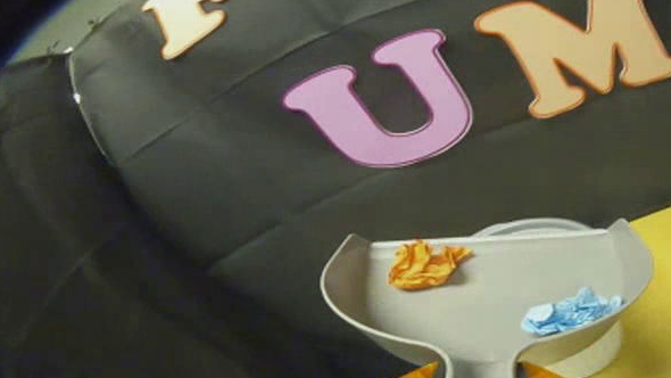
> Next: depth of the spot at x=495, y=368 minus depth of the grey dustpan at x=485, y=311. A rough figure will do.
-0.06 meters
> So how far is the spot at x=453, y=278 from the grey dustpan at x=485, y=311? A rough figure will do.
0.03 meters
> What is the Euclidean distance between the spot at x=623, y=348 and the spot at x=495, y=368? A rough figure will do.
0.27 meters
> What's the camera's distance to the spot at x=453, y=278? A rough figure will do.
0.19 meters
